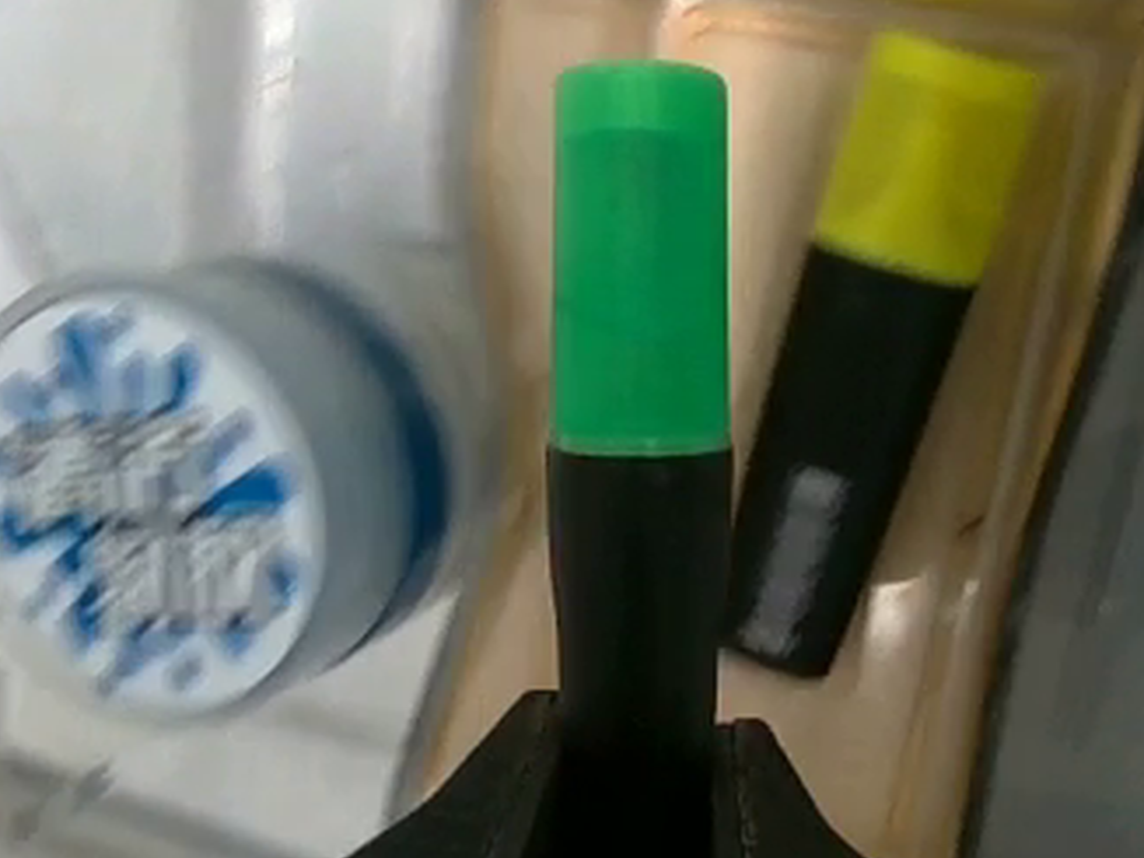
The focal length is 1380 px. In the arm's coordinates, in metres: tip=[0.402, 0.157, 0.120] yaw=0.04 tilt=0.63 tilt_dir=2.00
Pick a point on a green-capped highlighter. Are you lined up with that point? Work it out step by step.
Green-capped highlighter: at (638, 418)
Spot straight below the gripper: (809, 536)
Error right in the image ≈ 0.007 m, ignoring height (the point only appears left of the landing spot because of the viewpoint)
Error up in the image ≈ 0.040 m
Image right, in the arm's axes = (cos(yaw), sin(yaw)) = (cos(0.04), sin(0.04)) = (0.999, 0.040)
Image up, in the arm's axes = (-sin(yaw), cos(yaw)) = (-0.040, 0.999)
Move = error right × image right + error up × image up = 0.007 × (0.999, 0.040) + 0.040 × (-0.040, 0.999) = (0.005, 0.040) m
Goal = tip + move = (0.402, 0.157) + (0.005, 0.040) = (0.407, 0.197) m
Length of the move = √(0.005² + 0.040²) = 0.040 m
Lined up (within 0.02 m)? 0.040 ≥ 0.02, so no
